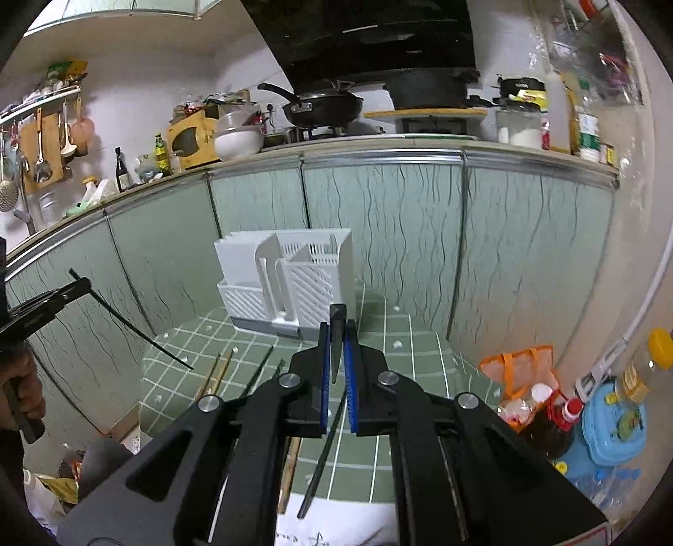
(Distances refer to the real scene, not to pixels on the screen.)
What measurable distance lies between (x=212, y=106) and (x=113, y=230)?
2.458 feet

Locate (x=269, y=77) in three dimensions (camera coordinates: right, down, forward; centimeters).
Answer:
(-36.5, -109.0, 114.6)

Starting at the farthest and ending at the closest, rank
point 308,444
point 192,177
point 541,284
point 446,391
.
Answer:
point 192,177
point 541,284
point 446,391
point 308,444

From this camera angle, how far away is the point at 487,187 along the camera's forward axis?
1.615ft

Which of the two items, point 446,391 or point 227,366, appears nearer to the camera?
point 446,391

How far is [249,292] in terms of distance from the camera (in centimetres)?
42.4

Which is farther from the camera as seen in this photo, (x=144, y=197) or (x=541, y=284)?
(x=144, y=197)

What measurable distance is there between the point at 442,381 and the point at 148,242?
91.0cm

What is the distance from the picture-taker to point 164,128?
1079mm

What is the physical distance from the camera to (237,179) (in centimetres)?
82.9

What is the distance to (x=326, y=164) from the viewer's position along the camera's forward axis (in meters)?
0.666

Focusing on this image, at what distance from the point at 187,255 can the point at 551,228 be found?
1.153 meters

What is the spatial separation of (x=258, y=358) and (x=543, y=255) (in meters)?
0.679

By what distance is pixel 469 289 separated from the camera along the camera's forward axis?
623mm

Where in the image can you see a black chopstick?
[139, 332]

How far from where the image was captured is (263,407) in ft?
0.204

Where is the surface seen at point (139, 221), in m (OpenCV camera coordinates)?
(-0.638, -0.156, 0.666)

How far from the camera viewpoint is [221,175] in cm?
85.4
